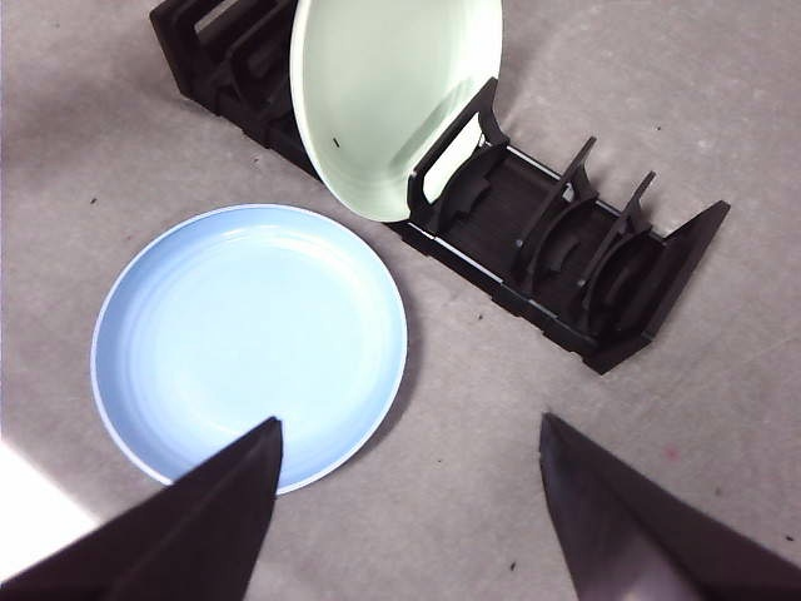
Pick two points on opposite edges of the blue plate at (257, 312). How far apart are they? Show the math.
Real span ≈ 20.0 cm
Edges: (94, 334), (405, 358)
Span in pixels = √((405 − 94)² + (358 − 334)²) = 312 px
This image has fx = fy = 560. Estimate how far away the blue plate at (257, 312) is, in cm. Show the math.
Distance from the camera = focal length × real span ÷ span in pixels = 560 × 20.0 ÷ 312 = 35.9 cm
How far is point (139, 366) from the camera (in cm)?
37.2
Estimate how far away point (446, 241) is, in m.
0.414
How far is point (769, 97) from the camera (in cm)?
51.4
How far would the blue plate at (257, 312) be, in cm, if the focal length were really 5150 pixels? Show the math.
Distance from the camera = focal length × real span ÷ span in pixels = 5150 × 20.0 ÷ 312 = 330.1 cm
